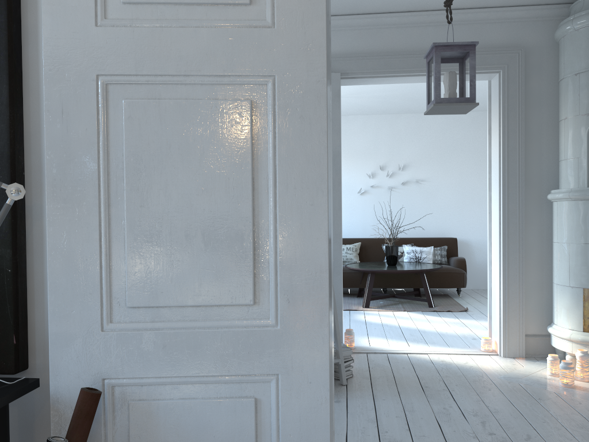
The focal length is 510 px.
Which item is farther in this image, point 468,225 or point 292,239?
point 468,225

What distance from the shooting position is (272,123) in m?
1.22

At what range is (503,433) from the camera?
270 centimetres

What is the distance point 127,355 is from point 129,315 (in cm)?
10

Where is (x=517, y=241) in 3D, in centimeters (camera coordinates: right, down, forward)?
(181, 9, 412)

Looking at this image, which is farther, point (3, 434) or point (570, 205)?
point (570, 205)

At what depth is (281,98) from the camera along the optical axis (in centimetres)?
122

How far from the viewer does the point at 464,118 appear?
317 inches

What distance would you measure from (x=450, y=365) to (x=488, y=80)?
241cm

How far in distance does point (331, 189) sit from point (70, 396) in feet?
2.96

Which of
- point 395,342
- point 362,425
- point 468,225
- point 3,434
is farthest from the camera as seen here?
point 468,225

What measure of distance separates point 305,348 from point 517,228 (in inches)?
134

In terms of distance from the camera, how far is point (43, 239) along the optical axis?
1387 millimetres

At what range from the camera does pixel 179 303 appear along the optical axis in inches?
47.9

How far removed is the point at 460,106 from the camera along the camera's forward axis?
2584mm

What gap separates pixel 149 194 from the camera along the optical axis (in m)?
1.21

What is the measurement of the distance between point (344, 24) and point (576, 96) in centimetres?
186

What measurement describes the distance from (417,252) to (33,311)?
6.72 meters

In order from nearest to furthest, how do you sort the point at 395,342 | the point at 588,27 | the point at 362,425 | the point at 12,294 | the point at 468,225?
1. the point at 12,294
2. the point at 362,425
3. the point at 588,27
4. the point at 395,342
5. the point at 468,225

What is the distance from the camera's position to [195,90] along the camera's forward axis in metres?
1.22

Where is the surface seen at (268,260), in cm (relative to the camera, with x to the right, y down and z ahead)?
(-6, 7, 123)

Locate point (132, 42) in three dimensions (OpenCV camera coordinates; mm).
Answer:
(-381, -441, 1199)

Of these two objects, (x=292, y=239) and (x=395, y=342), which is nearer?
(x=292, y=239)
